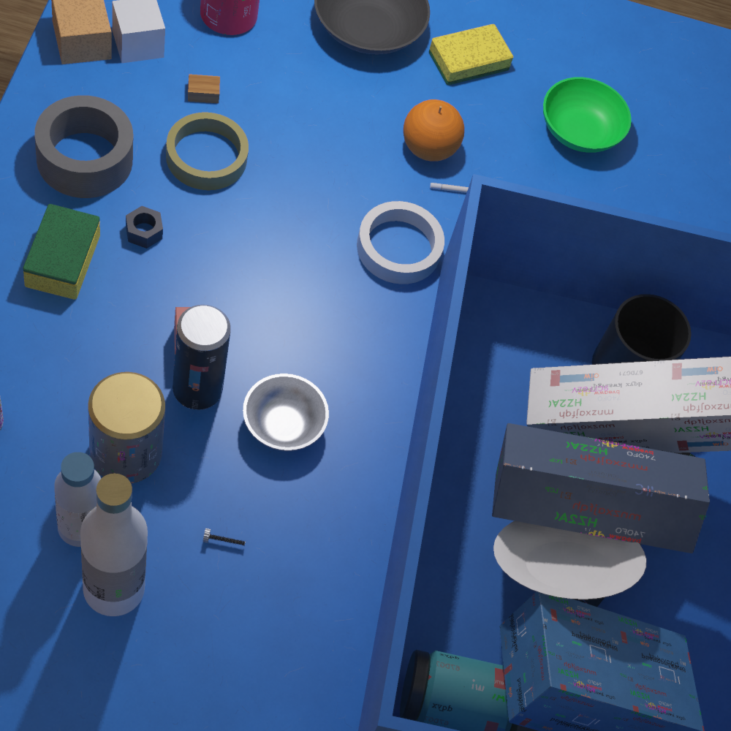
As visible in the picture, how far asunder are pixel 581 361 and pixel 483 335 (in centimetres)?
11.4

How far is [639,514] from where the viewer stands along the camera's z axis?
141.4cm

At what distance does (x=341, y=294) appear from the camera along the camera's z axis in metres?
1.665

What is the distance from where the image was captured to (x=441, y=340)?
148.3cm

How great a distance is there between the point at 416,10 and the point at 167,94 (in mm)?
338

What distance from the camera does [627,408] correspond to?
1488 millimetres

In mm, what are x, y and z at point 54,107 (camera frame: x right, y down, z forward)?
(-351, -291, 1674)

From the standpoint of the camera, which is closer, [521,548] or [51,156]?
[521,548]

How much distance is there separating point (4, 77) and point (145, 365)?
4.409 feet

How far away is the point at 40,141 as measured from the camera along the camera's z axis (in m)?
1.649

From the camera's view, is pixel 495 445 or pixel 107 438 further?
pixel 495 445

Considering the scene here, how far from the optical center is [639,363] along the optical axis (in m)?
1.514

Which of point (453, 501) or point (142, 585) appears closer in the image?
point (142, 585)

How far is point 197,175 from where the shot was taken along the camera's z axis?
168.7cm

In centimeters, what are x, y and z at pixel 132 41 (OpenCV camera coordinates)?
(-27.5, -38.3, 175.3)

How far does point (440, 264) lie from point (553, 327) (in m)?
0.148

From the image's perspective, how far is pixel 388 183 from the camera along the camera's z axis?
1.751m
